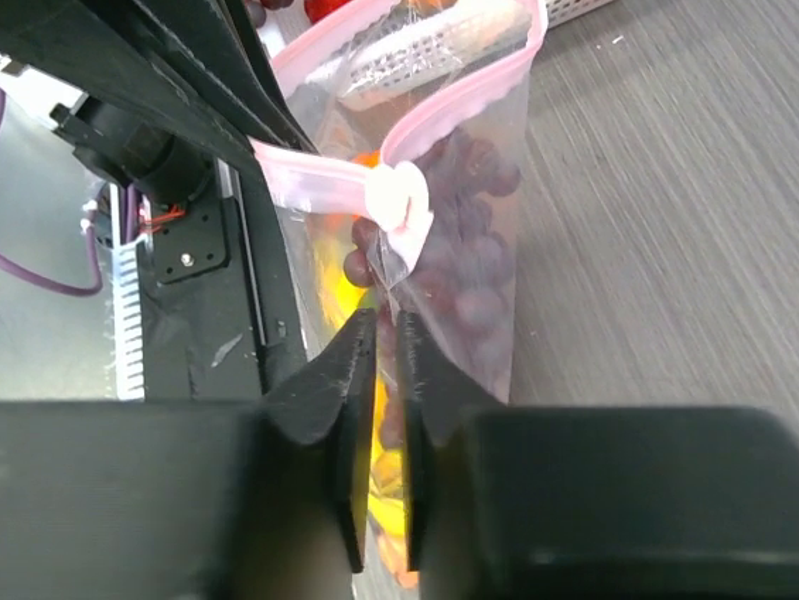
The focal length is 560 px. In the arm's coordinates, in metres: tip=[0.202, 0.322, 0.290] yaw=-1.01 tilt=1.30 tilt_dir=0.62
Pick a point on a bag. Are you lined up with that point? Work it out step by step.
Bag: at (409, 200)
Spot straight below the gripper: (466, 438)
Error right in the image ~ 0.011 m, after correcting for the viewing angle (in raw pixels, the point is left of the landing spot)
Error up in the image ~ 0.024 m
Image right, in the arm's axes = (cos(yaw), sin(yaw)) = (cos(-1.01), sin(-1.01)) = (0.532, -0.847)
Image up, in the arm's axes = (-sin(yaw), cos(yaw)) = (0.847, 0.532)
Move = error right * image right + error up * image up = 0.011 * (0.532, -0.847) + 0.024 * (0.847, 0.532) = (0.026, 0.003) m
New position = tip + move = (0.202, 0.322) + (0.026, 0.003) = (0.228, 0.325) m
Length of the move = sqrt(0.026**2 + 0.003**2) = 0.026 m
Lined up (within 0.02 m)? 0.026 >= 0.02, so no
